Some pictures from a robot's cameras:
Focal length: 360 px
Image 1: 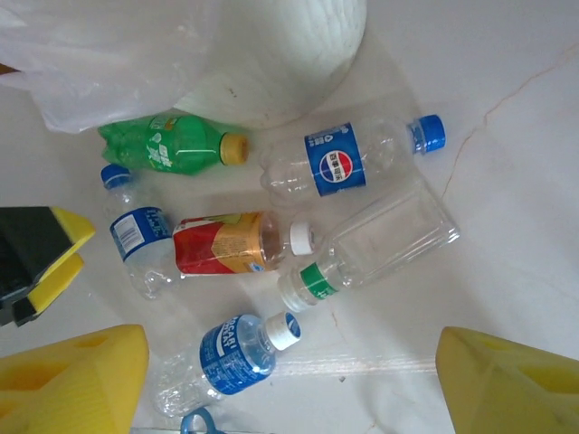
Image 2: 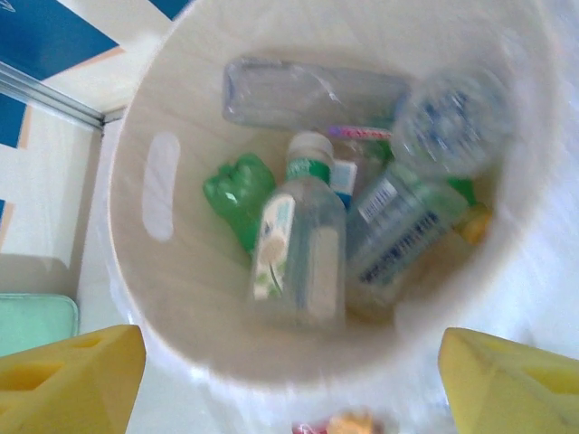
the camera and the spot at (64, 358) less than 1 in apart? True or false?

false

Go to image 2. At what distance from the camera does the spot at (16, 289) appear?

Looks like 27.2 in.

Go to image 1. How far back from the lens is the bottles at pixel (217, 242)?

Estimated at 12.7 in.

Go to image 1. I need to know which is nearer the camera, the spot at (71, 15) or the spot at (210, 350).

The spot at (71, 15) is in front.

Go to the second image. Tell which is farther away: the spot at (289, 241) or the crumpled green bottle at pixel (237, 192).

The crumpled green bottle at pixel (237, 192) is farther.

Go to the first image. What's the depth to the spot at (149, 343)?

I'd estimate 16.4 in.

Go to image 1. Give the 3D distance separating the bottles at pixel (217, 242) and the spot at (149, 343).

Approximately 7.3 in.

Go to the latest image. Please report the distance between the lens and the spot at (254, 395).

Its depth is about 6.3 in.

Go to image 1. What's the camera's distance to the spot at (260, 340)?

About 12.8 in from the camera.

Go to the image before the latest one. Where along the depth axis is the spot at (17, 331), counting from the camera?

That's 19.2 in.

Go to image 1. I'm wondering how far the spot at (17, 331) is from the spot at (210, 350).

Approximately 13.6 in.

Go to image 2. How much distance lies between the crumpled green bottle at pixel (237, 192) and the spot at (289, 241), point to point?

Around 3.0 in, point to point.

